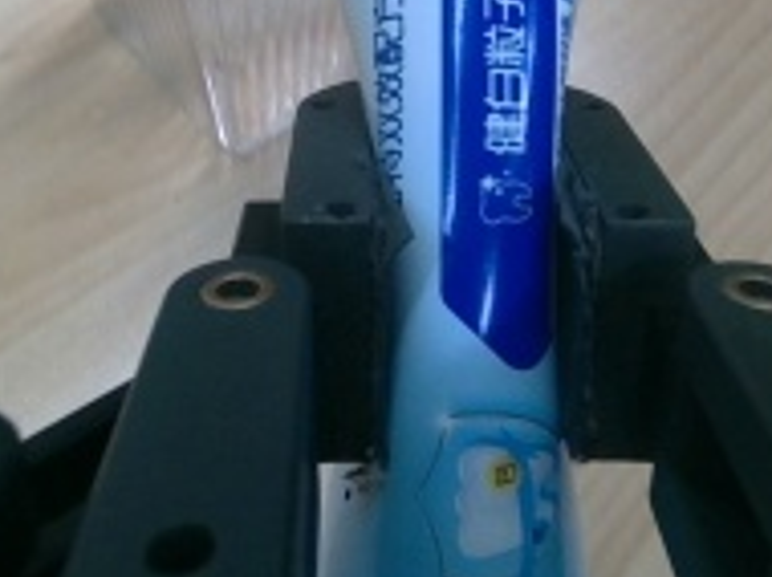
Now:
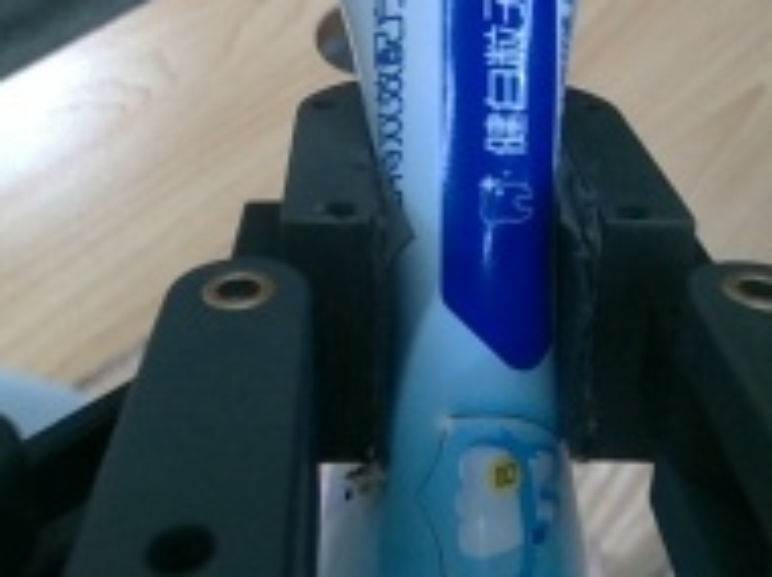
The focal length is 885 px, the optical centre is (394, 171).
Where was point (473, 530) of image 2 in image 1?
moved
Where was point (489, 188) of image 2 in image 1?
moved
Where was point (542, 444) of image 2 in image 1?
on the gripper
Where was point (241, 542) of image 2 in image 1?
on the gripper
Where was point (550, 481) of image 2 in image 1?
on the gripper
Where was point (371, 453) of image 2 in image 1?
on the gripper
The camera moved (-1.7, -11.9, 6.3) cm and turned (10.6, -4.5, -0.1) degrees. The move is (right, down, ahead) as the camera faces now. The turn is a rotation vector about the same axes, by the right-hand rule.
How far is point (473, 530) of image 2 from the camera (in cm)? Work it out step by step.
Match in image 1: it moved, so can't triangulate
Depth by eye ≈ 8.1 cm
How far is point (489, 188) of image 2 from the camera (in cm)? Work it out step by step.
Match in image 1: it moved, so can't triangulate
Depth by eye ≈ 8.5 cm
